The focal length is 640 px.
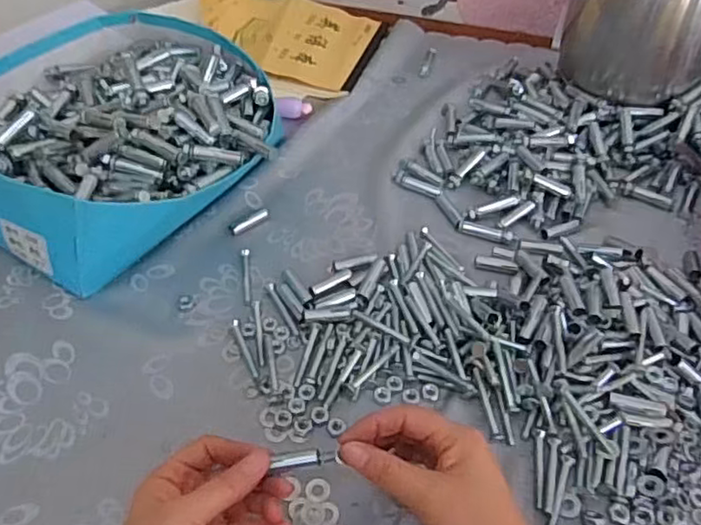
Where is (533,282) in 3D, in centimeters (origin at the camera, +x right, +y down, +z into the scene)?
(15.4, 1.7, 53.8)

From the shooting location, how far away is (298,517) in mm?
422

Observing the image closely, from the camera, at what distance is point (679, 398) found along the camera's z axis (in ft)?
1.59

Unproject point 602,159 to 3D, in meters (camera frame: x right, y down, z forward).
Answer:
(0.262, -0.107, 0.664)

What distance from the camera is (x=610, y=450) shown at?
452 millimetres

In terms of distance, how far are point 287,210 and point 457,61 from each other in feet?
1.11

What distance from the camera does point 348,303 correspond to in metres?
0.53

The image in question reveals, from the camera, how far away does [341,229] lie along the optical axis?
606mm

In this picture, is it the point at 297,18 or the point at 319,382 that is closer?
the point at 319,382

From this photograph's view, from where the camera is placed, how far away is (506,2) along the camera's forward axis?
844 mm

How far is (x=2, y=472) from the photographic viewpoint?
17.08 inches

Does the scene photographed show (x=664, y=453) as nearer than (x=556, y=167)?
Yes

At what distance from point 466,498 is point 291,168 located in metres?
0.40

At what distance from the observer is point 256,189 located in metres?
0.63

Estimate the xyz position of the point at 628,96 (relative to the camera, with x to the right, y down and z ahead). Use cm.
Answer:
(30.6, -18.3, 70.4)

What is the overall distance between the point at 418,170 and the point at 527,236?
129 millimetres

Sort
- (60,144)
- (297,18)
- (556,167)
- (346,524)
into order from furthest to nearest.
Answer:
(297,18) > (556,167) > (60,144) > (346,524)

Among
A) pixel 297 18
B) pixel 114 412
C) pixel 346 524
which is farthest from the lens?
pixel 297 18

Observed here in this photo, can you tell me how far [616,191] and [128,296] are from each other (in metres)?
0.48

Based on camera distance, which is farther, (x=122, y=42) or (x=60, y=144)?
(x=122, y=42)

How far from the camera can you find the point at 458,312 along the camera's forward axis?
0.52 meters

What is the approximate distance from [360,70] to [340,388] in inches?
17.32

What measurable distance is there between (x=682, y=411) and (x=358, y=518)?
10.04 inches
